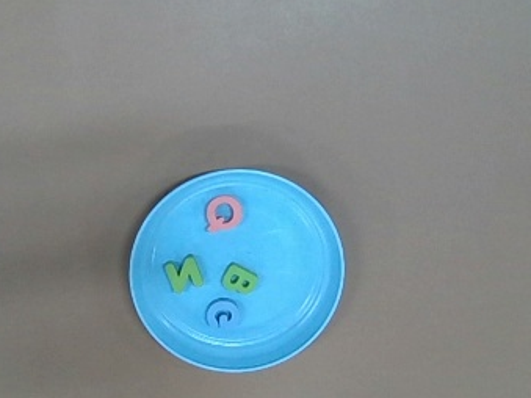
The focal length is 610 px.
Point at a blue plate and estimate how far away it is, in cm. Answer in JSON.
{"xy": [238, 254], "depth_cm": 57.5}
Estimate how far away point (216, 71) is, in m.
0.535
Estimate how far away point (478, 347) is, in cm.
61.0
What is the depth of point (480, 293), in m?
0.595
